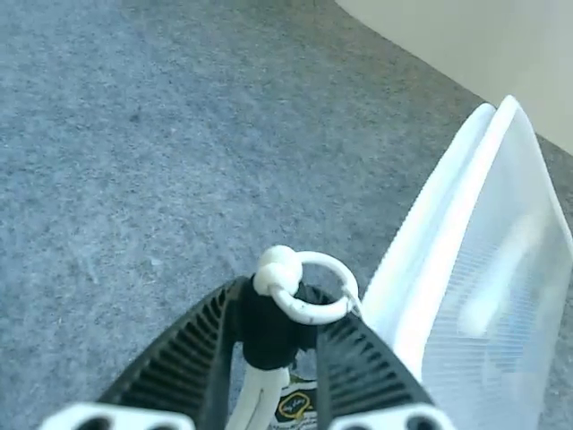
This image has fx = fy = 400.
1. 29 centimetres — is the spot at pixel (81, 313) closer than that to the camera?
yes
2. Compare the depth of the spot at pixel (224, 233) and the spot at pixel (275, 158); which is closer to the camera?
the spot at pixel (224, 233)
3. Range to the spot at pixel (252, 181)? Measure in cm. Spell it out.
twenty-nine centimetres
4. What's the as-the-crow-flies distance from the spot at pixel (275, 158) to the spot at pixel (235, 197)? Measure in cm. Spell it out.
six centimetres
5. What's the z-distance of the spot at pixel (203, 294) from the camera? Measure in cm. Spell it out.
twenty-two centimetres
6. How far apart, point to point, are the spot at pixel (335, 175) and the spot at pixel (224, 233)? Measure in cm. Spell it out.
eleven centimetres
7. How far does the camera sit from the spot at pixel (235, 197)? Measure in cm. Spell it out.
twenty-seven centimetres
